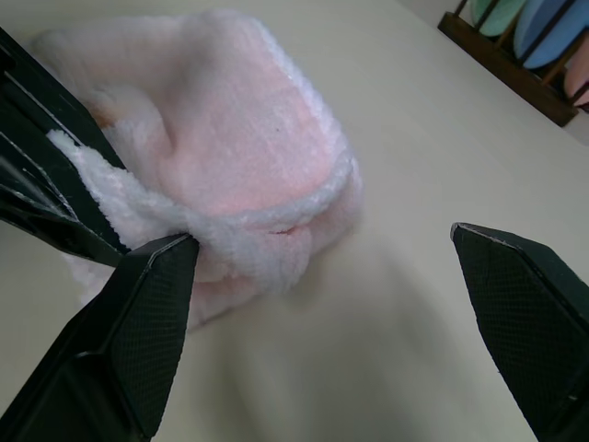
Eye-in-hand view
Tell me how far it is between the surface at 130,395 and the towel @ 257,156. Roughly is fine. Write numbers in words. One hundred three millimetres
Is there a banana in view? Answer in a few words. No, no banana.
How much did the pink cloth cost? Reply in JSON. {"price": null, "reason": "can't tell from the photo"}
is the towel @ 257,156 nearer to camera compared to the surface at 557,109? Yes
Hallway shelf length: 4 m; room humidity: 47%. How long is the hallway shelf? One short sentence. The hallway shelf is 4 m long.
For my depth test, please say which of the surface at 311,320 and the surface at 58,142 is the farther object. The surface at 311,320
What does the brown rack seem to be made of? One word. Wood
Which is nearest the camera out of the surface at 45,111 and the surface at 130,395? The surface at 130,395
